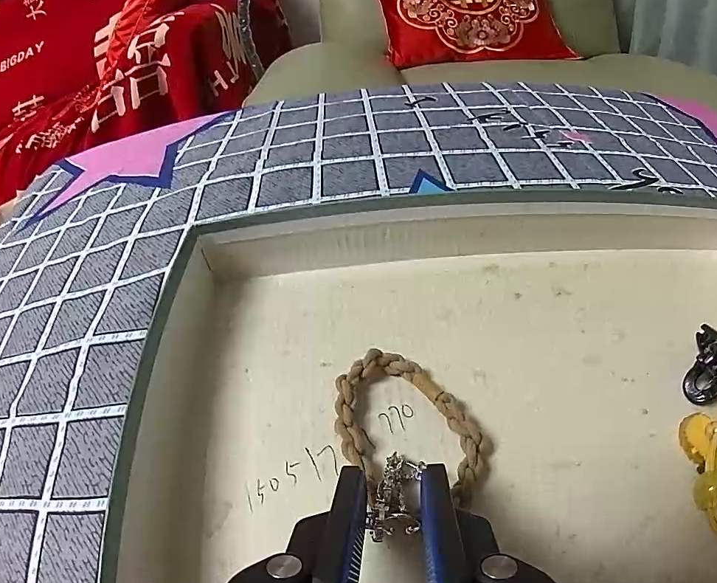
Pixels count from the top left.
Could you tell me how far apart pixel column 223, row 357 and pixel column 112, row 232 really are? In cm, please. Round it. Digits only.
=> 16
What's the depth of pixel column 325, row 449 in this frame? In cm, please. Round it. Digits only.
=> 15
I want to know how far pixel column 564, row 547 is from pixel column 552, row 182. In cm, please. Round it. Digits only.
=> 22
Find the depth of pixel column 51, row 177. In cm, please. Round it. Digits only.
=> 38
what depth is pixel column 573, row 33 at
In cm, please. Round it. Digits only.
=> 91
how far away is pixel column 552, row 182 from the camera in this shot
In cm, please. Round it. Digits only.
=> 26
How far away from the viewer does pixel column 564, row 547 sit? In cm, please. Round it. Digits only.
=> 11
